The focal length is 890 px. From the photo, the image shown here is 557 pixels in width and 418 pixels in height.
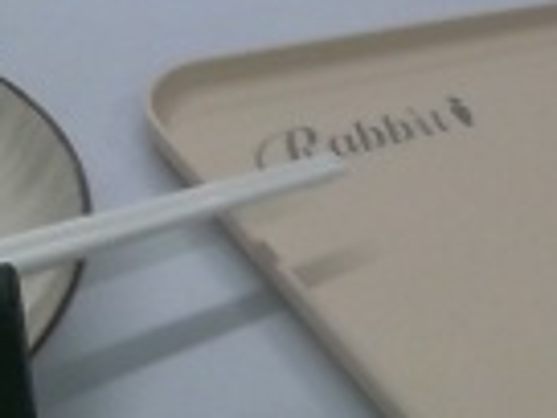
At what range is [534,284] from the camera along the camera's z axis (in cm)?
27.3

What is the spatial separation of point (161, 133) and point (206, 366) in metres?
0.087

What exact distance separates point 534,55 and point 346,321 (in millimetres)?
203

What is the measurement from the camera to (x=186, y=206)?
22.5 centimetres

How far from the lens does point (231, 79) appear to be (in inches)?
13.10

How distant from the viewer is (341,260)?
0.879 ft

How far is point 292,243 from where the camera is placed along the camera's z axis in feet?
0.886

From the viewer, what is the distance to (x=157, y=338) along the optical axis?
235 mm

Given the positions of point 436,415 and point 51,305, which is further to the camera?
point 436,415

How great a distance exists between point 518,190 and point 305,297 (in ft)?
0.362

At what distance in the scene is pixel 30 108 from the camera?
0.252 m

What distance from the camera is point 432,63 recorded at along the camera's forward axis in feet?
1.225

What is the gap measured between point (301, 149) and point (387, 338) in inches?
3.47

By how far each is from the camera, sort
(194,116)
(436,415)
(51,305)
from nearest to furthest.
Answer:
(51,305) → (436,415) → (194,116)

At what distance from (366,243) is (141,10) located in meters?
0.156

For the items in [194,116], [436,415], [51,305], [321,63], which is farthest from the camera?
[321,63]

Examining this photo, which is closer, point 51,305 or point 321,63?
point 51,305

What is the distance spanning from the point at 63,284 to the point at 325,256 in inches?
3.54

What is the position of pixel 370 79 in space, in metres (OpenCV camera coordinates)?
(0.037, -0.051, 0.353)

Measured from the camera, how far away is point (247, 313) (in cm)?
24.6

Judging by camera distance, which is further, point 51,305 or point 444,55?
point 444,55

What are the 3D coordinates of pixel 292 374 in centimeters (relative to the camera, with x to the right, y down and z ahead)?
(0.4, 4.3, 23.2)

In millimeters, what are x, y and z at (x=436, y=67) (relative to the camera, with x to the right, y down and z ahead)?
(67, -59, 370)
